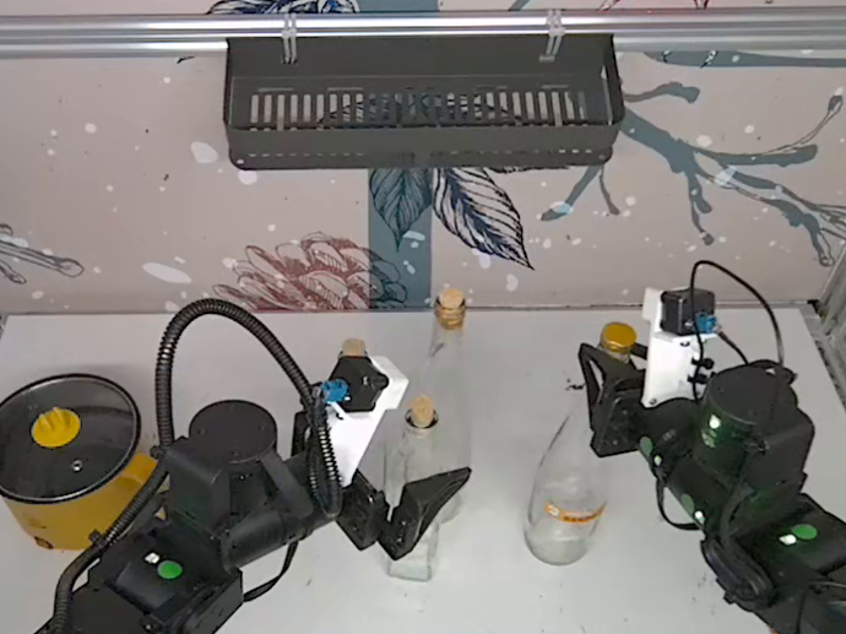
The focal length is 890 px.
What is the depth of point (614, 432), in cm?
70.8
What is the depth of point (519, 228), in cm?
118.8
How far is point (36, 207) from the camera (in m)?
1.127
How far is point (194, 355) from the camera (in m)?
0.542
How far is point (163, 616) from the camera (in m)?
0.547
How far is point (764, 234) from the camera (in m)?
1.186
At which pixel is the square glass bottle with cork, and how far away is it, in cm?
(354, 364), 60.8 cm
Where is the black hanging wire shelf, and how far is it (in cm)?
(285, 110), 94.9 cm
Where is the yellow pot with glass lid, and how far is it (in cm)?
(64, 459), 92.4 cm
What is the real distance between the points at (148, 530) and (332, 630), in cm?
39.1
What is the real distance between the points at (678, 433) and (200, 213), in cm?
70.5
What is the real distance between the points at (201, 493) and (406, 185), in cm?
67.8
